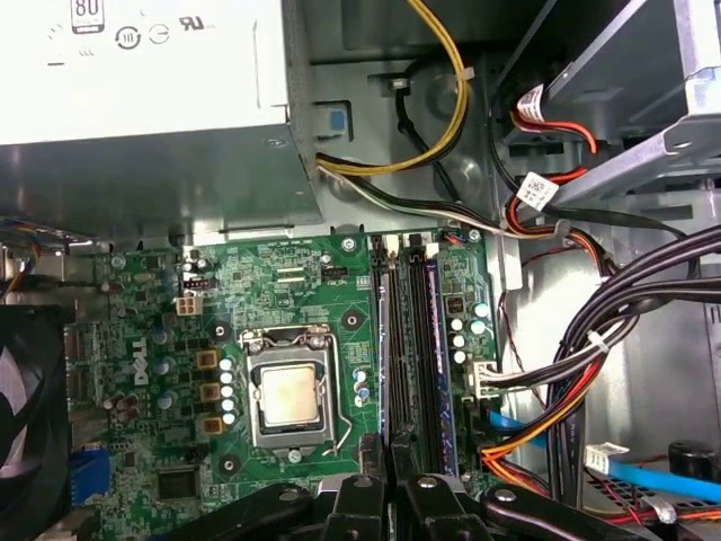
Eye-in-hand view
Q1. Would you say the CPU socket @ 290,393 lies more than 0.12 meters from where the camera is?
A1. Yep

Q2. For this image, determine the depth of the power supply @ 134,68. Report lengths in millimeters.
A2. Approx. 117 millimeters

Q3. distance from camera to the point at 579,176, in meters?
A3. Approx. 0.192 meters

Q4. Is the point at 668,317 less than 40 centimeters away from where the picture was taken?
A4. Yep

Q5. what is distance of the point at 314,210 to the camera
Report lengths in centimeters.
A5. Approx. 23.0 centimeters

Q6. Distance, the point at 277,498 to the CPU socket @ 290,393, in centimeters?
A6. Approx. 15.0 centimeters

